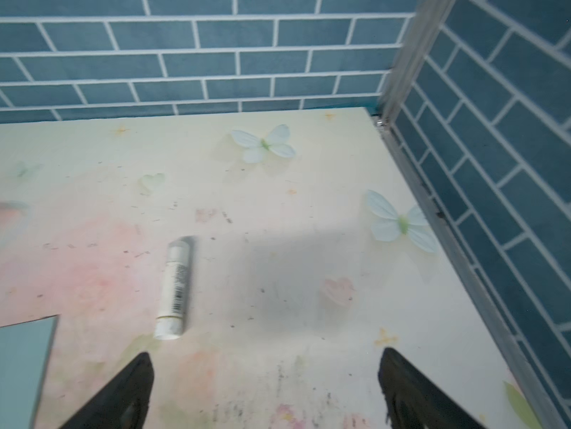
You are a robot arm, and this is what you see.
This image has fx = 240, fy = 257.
Q: Measured only along the gripper's pointing direction, how far away from the fingertips is the small white tube at 173,290? Roughly is fine. Don't use digits.
A: fourteen centimetres
Q: Looking at this frame, should the TCP go left to align with the small white tube at 173,290? Return a boolean.
A: true
